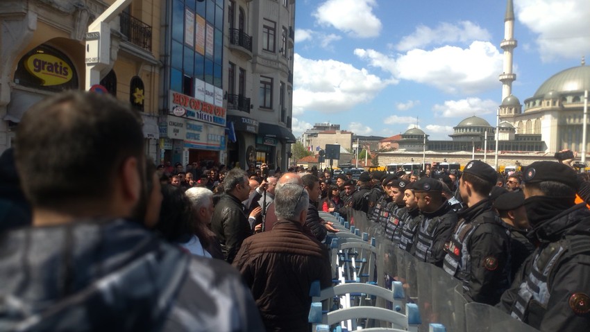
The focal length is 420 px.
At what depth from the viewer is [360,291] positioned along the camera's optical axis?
2.98 metres

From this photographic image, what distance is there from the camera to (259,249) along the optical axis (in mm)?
3186

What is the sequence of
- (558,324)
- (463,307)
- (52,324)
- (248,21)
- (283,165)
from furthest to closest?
(283,165) → (248,21) → (463,307) → (558,324) → (52,324)

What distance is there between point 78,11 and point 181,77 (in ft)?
23.6

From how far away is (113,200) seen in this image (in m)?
0.96

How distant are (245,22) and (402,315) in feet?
83.0

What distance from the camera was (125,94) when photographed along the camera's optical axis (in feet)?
48.5

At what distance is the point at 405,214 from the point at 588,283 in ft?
13.3

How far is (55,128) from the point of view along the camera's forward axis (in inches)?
35.4

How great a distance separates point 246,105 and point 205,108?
20.3 ft

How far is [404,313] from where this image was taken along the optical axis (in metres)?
3.19

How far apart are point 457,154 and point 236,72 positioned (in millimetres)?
62472

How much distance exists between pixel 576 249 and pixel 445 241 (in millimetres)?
1891

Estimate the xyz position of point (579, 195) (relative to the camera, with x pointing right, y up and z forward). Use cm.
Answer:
(286, -29, 426)

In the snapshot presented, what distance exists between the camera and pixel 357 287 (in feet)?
9.95

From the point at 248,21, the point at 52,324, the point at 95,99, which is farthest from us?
the point at 248,21

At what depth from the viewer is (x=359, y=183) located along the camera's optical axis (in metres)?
12.4

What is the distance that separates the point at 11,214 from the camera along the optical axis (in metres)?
1.12

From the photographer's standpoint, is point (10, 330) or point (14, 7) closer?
point (10, 330)

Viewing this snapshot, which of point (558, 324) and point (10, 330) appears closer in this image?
point (10, 330)

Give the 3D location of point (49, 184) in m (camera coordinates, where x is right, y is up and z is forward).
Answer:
(-0.52, -0.04, 0.90)

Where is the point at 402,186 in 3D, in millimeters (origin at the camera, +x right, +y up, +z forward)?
(1767, -343, 6965)

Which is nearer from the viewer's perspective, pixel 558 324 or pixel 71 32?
pixel 558 324
